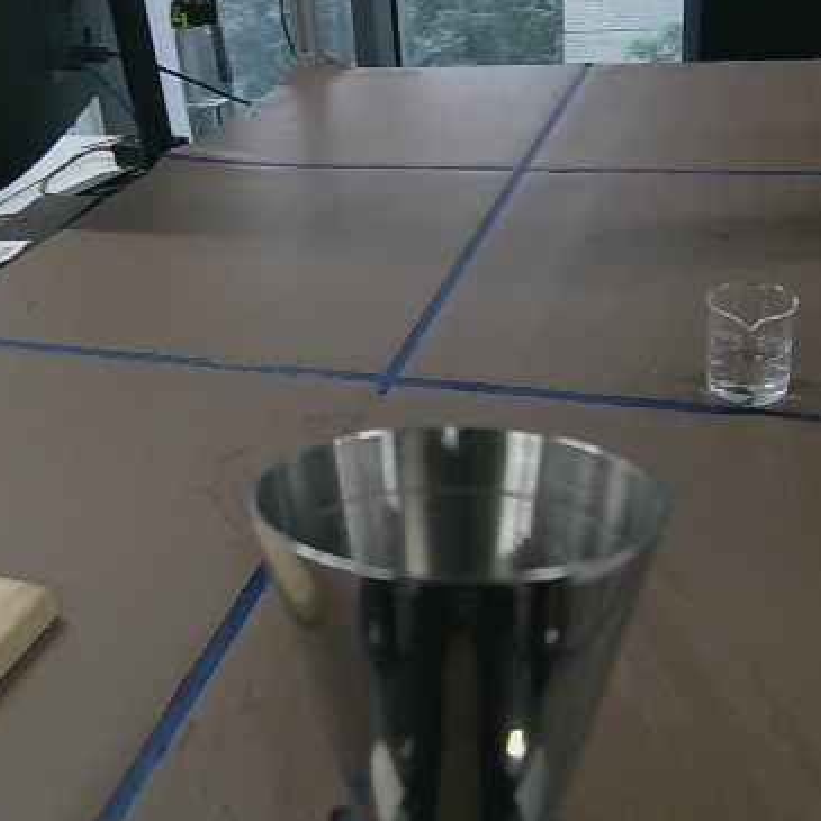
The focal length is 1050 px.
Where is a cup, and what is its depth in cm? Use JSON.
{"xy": [752, 313], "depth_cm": 63.7}
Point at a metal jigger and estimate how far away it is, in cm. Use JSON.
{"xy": [471, 682], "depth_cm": 23.5}
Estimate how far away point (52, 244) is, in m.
0.963
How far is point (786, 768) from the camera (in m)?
0.389
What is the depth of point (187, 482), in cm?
59.9
